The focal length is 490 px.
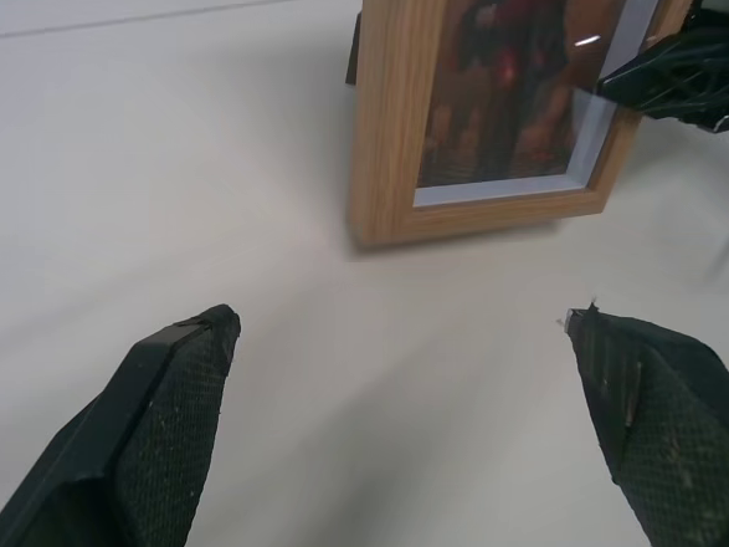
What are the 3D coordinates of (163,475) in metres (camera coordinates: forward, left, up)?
(0.067, 0.028, -0.028)

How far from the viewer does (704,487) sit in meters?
0.06

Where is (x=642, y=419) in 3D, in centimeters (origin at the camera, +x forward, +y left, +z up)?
(7.4, -4.3, -2.2)

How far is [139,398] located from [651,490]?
0.07m

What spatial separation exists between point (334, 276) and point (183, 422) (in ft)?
0.39

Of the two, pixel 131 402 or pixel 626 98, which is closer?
pixel 131 402

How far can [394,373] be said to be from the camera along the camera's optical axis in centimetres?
16.1

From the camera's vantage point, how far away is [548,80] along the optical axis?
0.19m

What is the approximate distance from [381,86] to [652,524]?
13.3cm

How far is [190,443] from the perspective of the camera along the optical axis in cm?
7.7

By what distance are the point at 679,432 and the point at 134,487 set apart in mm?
72

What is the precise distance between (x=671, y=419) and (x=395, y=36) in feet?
0.40

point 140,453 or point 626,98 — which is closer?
point 140,453

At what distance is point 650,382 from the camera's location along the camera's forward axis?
2.87 inches

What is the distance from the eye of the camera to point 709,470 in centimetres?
6.1

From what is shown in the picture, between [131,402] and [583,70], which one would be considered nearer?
[131,402]

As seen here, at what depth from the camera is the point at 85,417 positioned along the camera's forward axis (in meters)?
0.06

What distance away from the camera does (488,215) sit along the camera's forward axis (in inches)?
7.73

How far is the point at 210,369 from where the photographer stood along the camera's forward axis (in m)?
0.09

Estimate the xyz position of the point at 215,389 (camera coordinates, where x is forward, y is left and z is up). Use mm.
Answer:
(91, 28, -22)
